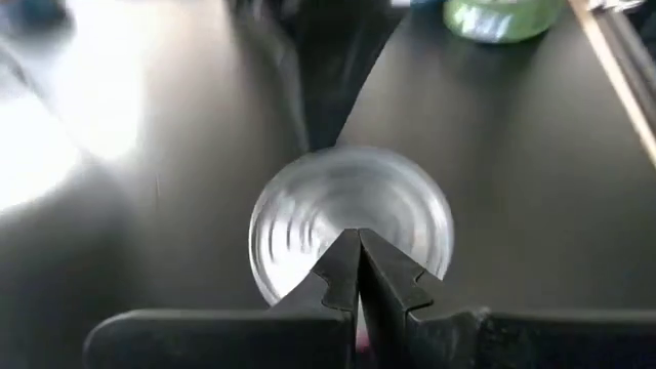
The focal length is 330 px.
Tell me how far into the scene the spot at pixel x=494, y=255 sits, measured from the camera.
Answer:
16.8cm.
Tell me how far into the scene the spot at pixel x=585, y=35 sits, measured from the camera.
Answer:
25.5cm.
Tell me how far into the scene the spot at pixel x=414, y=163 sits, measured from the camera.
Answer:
20.4cm.
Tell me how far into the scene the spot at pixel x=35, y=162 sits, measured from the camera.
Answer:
24.1cm.
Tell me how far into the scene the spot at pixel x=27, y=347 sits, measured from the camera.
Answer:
16.6cm.
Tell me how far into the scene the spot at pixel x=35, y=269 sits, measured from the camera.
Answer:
19.1cm.
